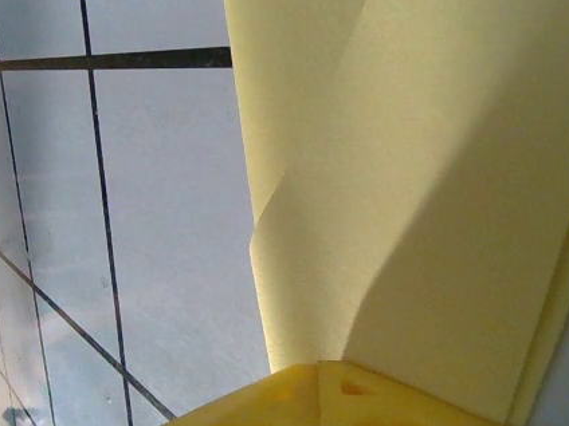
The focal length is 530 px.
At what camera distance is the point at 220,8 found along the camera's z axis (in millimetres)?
99

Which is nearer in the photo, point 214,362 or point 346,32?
point 346,32

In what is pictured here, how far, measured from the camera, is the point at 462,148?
66mm

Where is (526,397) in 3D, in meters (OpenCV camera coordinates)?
(0.031, 0.024, 0.068)

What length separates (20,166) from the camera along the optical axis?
0.229 meters

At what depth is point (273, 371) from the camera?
106mm

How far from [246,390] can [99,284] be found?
0.116 meters

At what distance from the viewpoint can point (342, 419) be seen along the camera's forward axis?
70mm

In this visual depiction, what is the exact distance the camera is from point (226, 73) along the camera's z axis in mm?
102

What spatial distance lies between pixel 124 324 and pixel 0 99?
0.129 m

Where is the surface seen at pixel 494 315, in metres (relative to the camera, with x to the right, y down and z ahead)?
(0.028, 0.013, 0.069)

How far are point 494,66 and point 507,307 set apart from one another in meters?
0.030

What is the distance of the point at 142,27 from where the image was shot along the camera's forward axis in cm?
12.4

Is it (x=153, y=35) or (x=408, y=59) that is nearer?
(x=408, y=59)

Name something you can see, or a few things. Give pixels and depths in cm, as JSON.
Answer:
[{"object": "white gridded table", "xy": [145, 205], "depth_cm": 14.2}]

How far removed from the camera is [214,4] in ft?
0.331

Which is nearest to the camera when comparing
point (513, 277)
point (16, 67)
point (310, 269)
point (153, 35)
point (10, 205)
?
point (513, 277)

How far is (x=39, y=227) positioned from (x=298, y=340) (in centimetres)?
16.5
